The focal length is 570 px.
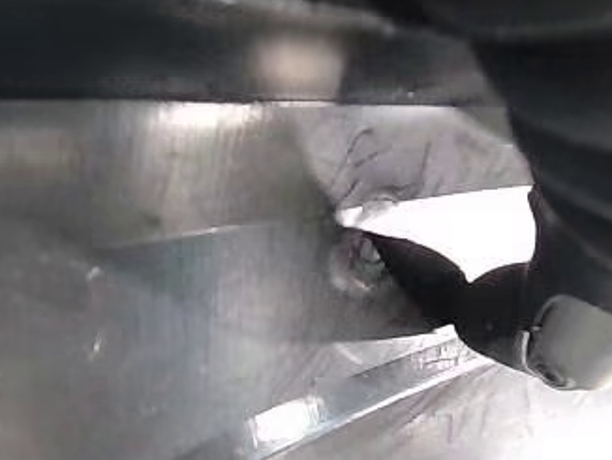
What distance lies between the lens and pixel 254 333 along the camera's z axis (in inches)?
3.85

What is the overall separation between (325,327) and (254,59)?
50 mm

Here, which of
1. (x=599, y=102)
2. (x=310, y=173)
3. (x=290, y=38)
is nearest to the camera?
(x=599, y=102)

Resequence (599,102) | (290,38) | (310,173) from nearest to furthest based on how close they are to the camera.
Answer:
(599,102) → (290,38) → (310,173)

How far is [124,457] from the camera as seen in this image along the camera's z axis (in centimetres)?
8.8

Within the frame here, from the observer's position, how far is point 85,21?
0.07 metres

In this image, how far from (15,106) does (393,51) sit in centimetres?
5.0

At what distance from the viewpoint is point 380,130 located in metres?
0.10

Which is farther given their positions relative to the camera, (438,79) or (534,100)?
(438,79)

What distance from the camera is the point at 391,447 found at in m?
0.11

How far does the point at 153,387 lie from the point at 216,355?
0.01 meters

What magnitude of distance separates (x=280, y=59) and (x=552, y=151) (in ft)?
0.12

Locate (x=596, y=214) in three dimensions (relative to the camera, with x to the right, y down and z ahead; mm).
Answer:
(32, -1, 63)

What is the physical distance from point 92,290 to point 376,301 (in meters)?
0.05

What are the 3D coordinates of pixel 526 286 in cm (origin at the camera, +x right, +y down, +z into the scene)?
(3.5, 0.9, 8.9)

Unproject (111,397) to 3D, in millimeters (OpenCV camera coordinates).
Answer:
(-30, 26, 87)

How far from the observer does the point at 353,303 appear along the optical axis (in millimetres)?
108

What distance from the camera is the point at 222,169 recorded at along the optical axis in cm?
9.1

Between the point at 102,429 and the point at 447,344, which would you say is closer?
the point at 102,429

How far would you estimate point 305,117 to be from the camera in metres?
0.09

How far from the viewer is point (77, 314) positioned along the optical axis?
0.08m
